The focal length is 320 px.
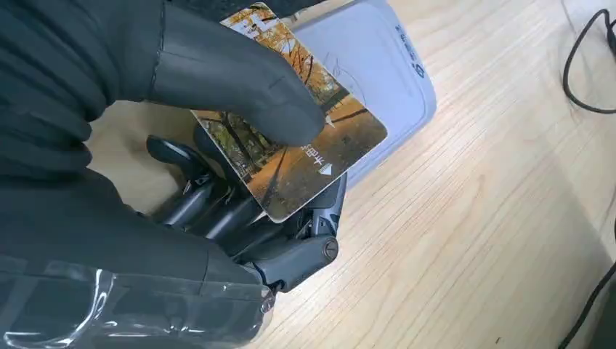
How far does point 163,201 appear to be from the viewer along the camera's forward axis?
11.13 inches

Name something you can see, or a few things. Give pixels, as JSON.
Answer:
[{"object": "grey sensor", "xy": [370, 65]}, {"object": "card", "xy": [299, 180]}]
